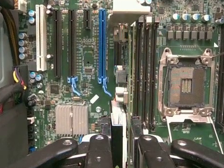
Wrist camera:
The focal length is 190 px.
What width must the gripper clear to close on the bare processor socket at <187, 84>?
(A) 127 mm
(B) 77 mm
B
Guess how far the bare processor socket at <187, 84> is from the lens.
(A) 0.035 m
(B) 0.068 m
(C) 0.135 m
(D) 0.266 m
D
